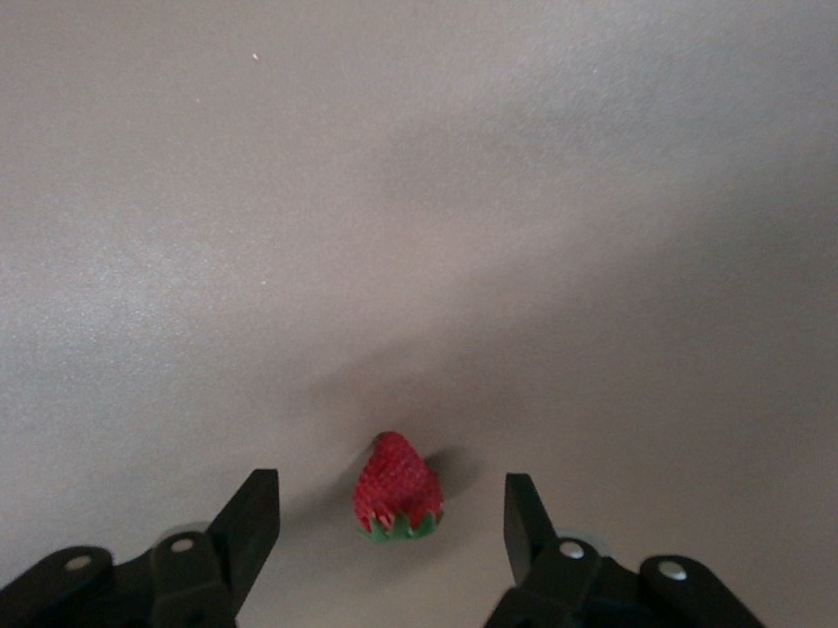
Question: How wide is the red strawberry, for grasping purposes, in inches?
Answer: 1.2

Question: Quick one: depth of the red strawberry, in inches?
Answer: 6.8

